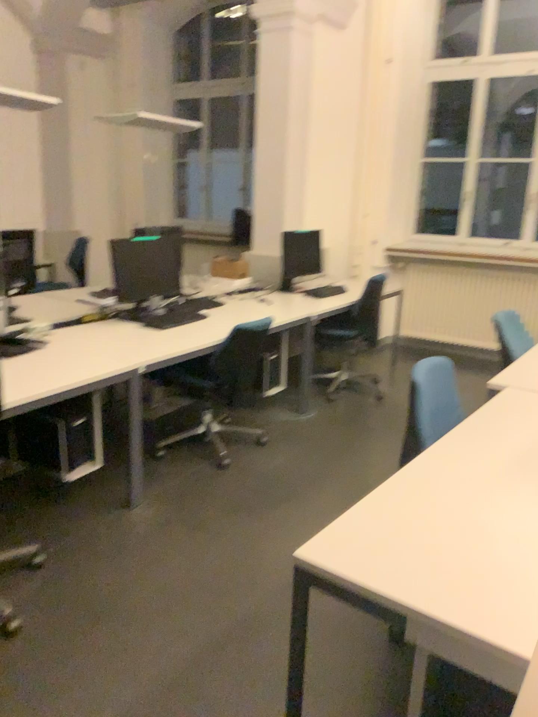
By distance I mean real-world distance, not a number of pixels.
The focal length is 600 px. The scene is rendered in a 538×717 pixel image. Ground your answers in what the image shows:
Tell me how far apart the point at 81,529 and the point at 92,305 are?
1.75m

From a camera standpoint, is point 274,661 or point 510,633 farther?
point 274,661

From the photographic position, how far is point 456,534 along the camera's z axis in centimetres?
141

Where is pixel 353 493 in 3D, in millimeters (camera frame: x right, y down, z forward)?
(447, 747, 3139)

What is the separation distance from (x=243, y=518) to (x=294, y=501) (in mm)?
304

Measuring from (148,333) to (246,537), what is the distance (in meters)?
1.26

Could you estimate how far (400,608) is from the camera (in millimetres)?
1178

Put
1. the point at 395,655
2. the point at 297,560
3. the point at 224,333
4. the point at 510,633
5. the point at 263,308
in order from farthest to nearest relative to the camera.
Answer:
the point at 263,308, the point at 224,333, the point at 395,655, the point at 297,560, the point at 510,633

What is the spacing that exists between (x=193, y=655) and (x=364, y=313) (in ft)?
9.69

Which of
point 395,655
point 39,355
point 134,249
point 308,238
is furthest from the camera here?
point 308,238

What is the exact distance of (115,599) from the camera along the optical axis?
2248mm

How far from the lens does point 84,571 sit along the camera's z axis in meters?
2.41

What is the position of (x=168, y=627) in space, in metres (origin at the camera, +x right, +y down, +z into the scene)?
(-0.35, 0.98, 2.12)

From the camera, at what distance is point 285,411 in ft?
13.8

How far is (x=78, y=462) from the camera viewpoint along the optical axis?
2.95 m

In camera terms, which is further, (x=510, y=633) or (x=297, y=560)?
(x=297, y=560)

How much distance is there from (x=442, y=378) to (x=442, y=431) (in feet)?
0.61

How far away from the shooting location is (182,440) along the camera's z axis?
141 inches

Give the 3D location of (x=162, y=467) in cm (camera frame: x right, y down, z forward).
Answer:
(-58, 65, 330)

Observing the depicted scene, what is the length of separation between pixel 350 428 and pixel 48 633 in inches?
93.0

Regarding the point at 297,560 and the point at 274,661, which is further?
the point at 274,661

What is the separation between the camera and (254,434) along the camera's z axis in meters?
3.82

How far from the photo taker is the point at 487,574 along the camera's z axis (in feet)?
4.13
